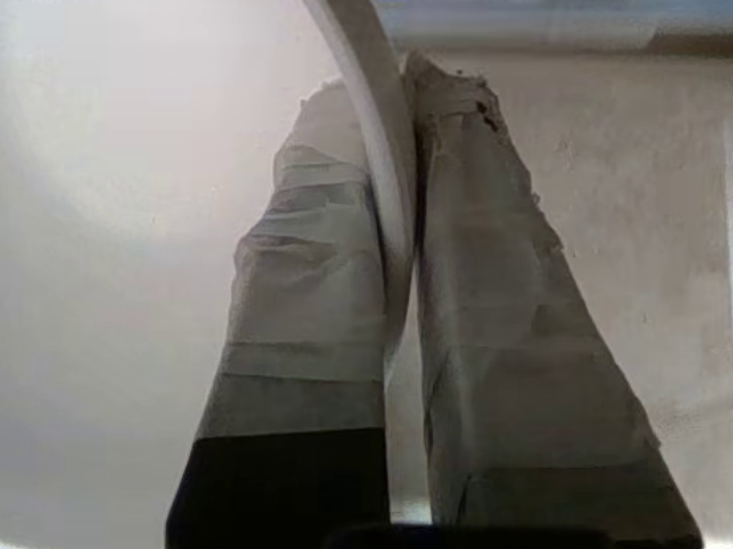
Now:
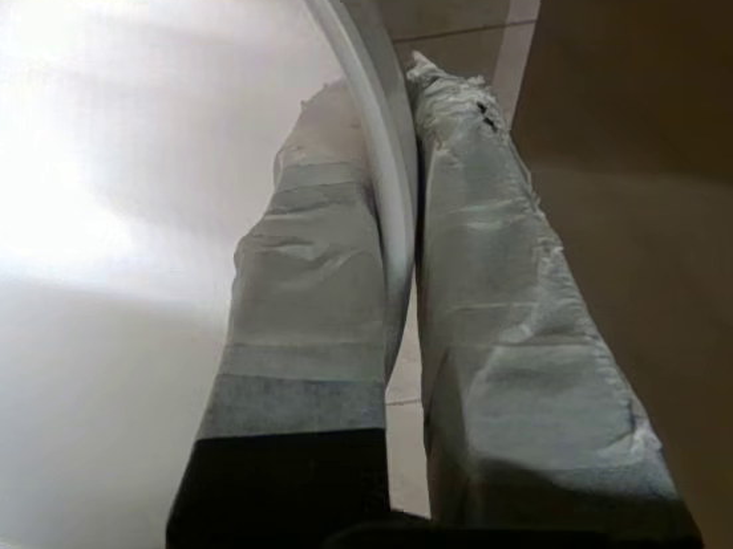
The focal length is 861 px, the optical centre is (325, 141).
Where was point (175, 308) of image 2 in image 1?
out of view
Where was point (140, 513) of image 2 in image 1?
out of view
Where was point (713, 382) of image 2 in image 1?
out of view
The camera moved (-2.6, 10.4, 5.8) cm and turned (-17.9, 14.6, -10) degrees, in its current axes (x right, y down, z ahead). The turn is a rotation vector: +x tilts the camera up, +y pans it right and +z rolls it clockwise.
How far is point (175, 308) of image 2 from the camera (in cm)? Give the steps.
In image 1: out of view, so can't triangulate
Depth ≈ 15.0 cm
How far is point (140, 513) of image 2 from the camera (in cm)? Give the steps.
In image 1: out of view, so can't triangulate
Depth ≈ 13.4 cm
